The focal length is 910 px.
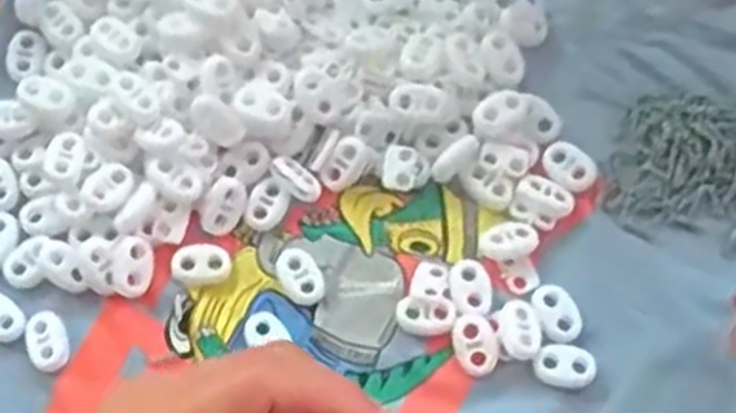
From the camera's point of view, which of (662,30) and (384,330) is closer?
(384,330)

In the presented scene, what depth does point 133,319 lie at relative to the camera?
1.104 ft

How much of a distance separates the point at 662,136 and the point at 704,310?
71 millimetres

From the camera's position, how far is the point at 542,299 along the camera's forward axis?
347 mm

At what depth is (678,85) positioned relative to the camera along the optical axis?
0.381 meters

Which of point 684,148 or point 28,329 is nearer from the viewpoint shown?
point 28,329

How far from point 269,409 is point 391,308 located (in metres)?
0.110

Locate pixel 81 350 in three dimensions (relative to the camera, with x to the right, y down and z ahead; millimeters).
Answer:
(-106, 53, 329)

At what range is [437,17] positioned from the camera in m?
0.378

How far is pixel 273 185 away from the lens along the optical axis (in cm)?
35.3

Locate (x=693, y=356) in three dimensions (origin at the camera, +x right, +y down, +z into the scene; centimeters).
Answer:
(12.0, 5.6, 34.4)

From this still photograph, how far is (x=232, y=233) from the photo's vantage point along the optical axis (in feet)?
1.151

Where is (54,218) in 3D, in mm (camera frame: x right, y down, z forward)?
(-119, 4, 340)

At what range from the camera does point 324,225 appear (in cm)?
35.6

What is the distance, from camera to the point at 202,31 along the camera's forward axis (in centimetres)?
35.4

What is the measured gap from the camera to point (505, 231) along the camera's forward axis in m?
0.353

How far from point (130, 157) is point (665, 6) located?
22.7 cm

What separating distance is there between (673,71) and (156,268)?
220 mm

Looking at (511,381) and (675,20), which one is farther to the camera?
(675,20)

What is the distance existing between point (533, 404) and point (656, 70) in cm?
14.6

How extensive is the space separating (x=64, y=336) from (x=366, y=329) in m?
0.112
